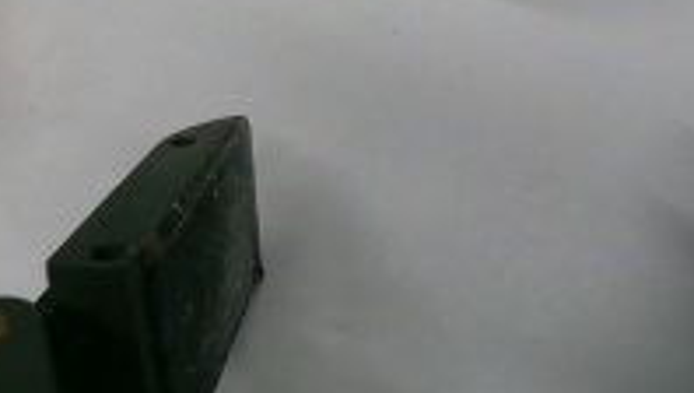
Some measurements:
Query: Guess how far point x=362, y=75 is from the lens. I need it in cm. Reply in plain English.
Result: The scene depth at point x=362, y=75 is 12.0 centimetres.
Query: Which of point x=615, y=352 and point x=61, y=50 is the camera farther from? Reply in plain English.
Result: Of point x=615, y=352 and point x=61, y=50, the one sitting further away is point x=61, y=50.
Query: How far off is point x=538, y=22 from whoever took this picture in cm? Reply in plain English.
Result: Along the camera's viewing axis, point x=538, y=22 is 12.1 centimetres out.
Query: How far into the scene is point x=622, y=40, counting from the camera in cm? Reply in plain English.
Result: The scene depth at point x=622, y=40 is 11.9 centimetres.
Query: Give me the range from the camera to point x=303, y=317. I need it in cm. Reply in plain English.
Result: The photo places point x=303, y=317 at a depth of 10.4 centimetres.
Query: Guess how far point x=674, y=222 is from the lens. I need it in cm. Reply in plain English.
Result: The scene depth at point x=674, y=222 is 10.5 centimetres.
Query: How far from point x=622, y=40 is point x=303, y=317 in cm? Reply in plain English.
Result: The distance from point x=303, y=317 to point x=622, y=40 is 6.7 centimetres.
